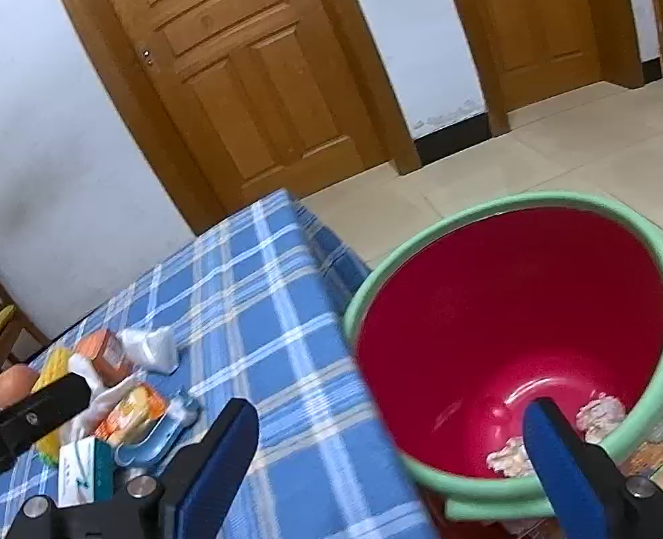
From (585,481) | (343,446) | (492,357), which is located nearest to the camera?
(585,481)

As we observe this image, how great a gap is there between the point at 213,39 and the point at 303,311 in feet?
5.319

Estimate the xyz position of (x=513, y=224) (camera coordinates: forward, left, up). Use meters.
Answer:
(0.328, -0.154, 0.040)

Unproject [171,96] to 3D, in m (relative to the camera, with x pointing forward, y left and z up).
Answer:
(1.587, 0.708, 0.742)

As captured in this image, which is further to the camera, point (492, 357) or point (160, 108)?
point (160, 108)

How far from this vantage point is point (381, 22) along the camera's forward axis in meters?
1.341

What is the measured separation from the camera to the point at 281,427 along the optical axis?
0.751 feet

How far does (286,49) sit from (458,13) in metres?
0.708

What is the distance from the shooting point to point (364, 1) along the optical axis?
1289 mm

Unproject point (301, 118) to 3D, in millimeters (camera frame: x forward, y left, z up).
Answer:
(1725, 143, 657)

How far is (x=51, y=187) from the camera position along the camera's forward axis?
145.3cm

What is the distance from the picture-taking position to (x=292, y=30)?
4.955ft

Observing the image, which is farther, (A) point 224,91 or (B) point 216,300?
(A) point 224,91

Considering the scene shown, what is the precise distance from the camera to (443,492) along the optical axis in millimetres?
199

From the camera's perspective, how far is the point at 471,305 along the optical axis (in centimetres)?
38.5

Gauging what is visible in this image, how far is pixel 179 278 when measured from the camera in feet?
1.491

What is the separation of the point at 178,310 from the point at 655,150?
1.577 metres

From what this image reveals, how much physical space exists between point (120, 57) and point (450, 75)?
1.314 m

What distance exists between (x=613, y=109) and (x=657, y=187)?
70.0 cm

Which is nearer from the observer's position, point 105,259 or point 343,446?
point 343,446

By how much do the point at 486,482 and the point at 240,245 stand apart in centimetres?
33.8

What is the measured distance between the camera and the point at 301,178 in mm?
1871

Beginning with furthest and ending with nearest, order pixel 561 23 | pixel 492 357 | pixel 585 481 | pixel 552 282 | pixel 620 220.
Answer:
pixel 561 23
pixel 492 357
pixel 552 282
pixel 620 220
pixel 585 481
